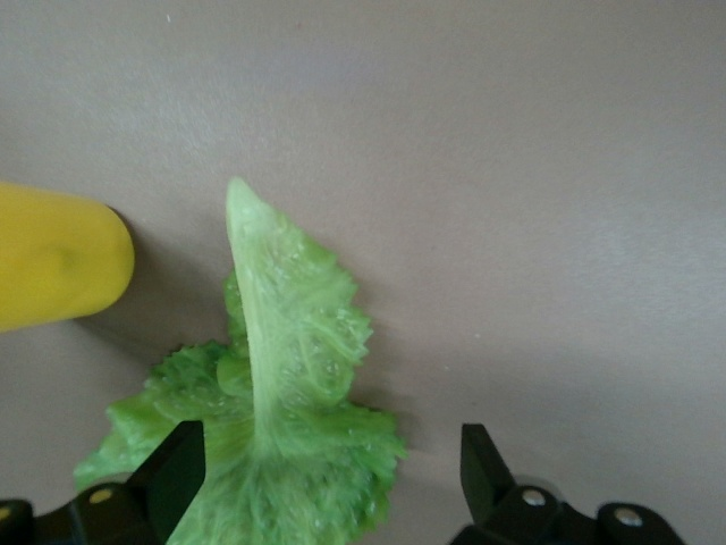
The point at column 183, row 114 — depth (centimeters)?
~17.5 centimeters.
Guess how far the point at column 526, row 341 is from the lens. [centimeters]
~17.9 centimeters.
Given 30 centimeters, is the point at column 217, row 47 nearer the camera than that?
Yes.
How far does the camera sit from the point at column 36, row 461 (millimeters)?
~181 millimeters.
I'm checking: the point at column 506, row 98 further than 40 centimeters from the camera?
No.
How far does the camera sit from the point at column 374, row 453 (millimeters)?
~172 millimeters.
